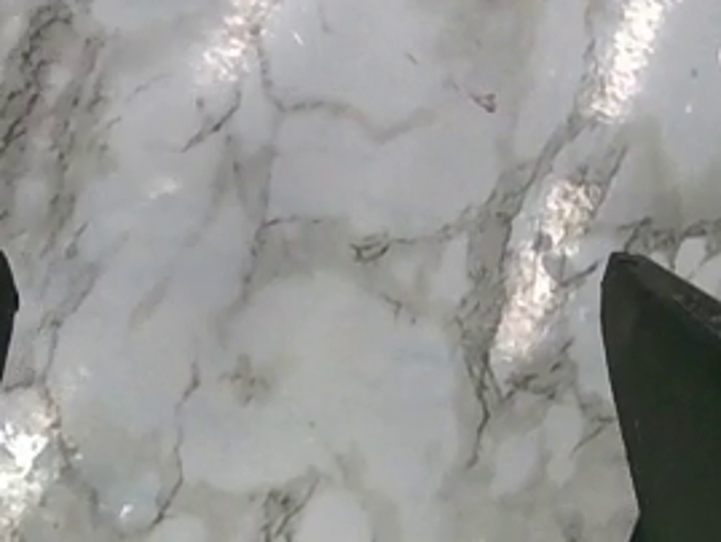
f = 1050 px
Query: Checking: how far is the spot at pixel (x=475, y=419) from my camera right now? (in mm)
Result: 368 millimeters.
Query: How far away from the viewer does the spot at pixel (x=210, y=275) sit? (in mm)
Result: 359 millimeters.
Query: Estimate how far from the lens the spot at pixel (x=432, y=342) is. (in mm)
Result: 368 millimeters.
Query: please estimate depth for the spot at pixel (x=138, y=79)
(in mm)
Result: 361 millimeters.
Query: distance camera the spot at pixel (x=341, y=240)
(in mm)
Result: 367 millimeters.
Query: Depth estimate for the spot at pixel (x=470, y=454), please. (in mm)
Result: 366 millimeters.
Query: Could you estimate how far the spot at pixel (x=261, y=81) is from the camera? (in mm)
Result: 367 millimeters.
